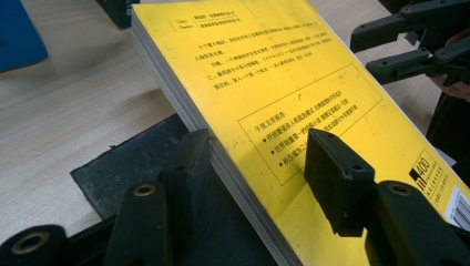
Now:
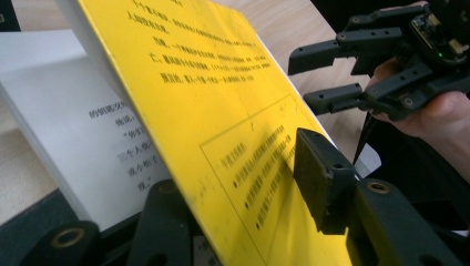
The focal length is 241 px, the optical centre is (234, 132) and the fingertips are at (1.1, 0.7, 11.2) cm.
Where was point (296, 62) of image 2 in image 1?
[358, 39]
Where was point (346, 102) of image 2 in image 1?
[412, 68]
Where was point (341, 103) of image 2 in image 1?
[407, 69]
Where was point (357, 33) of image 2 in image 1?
[424, 5]
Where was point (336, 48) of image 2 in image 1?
[400, 20]
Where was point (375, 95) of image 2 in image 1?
[444, 58]
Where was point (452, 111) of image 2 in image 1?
out of view
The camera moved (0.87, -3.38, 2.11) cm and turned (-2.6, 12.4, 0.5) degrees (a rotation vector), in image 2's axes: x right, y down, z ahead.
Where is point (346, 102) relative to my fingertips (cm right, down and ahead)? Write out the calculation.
Match in image 1: (412, 68)
Lens distortion: small
Without the rotation = (412, 68) rotated by (2.6, -12.4, -0.5) degrees = (343, 63)
Parallax in y = 63 - 102 = -39 px
Pixels from centre = 63 - 132 = -69 px
Depth = (focal length * move down - pixels from centre * move ahead) / parallax = (241 * (-3.38) - (-69) * 2.11) / (-39) = (-814.58 - (-145.59)) / (-39) = -668.99 / (-39) = 17.2 cm
Right of the camera = (x - centre x) * depth / focal length = (346 - 234) * 17.2 / 241 = 8.0 cm
Down from the camera = (y - centre y) * depth / focal length = (102 - 132) * 17.2 / 241 = -2.1 cm
Offset = (right, down, depth) - fingertips = (8.0, -2.1, 17.2) - (1.1, 0.7, 11.2) = (6.9, -2.8, 6.0) cm
Would the fingertips close on that exact spot? no
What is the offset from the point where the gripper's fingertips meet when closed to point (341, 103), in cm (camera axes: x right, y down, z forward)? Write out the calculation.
Match in image 1: (407, 69)
Lens distortion: small
Without the rotation = (407, 69) rotated by (2.6, -12.4, -0.5) degrees = (339, 64)
Parallax in y = 64 - 103 = -39 px
Pixels from centre = 64 - 132 = -68 px
Depth = (focal length * move down - pixels from centre * move ahead) / parallax = (241 * (-3.38) - (-68) * 2.11) / (-39) = (-814.58 - (-143.48)) / (-39) = -671.1 / (-39) = 17.2 cm
Right of the camera ~ 7.8 cm
Down from the camera ~ -2.1 cm
Offset = (right, down, depth) - fingertips = (7.8, -2.1, 17.2) - (1.1, 0.7, 11.2) = (6.7, -2.8, 6.0) cm
Would the fingertips close on that exact spot? no
